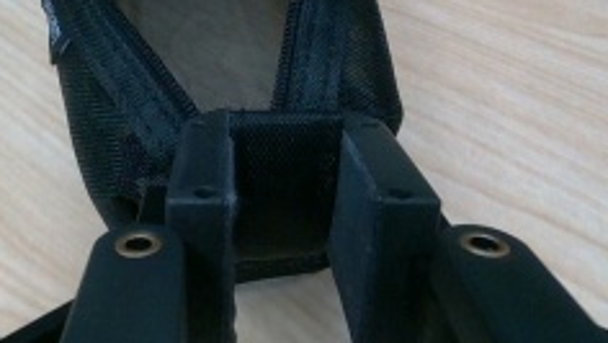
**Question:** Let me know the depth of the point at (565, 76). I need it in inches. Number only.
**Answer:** 8.4

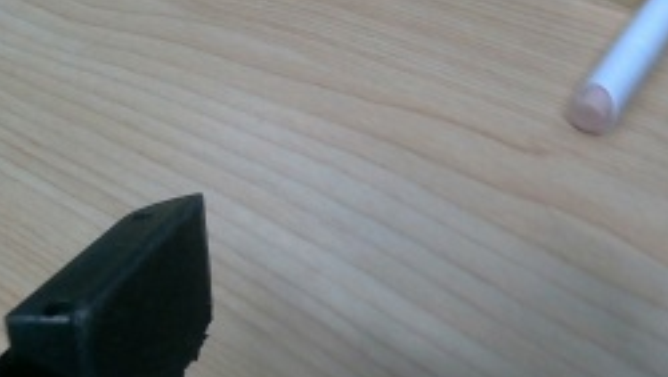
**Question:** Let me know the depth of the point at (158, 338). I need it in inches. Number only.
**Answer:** 3.1

